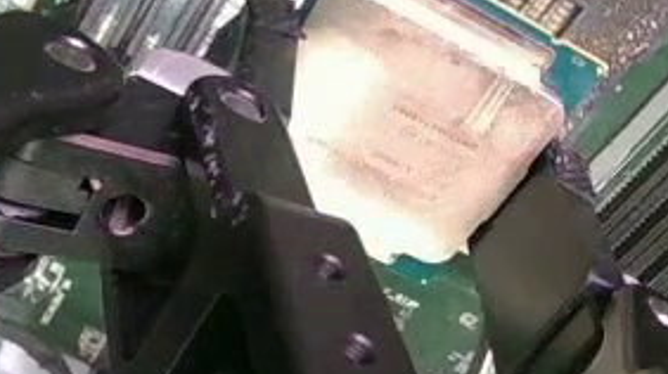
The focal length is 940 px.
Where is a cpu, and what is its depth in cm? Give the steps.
Location: (418, 119)
Endpoints: (296, 49), (522, 179)
Apparent span = sqrt((522 - 296)**2 + (179 - 49)**2) = 261 px
Physical span ~ 4.2 cm
Distance from the camera = focal length * physical span / apparent span = 940 * 4.2 / 261 = 15.1 cm
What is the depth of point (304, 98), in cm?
14.3
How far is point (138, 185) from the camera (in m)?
0.103
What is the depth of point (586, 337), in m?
0.120
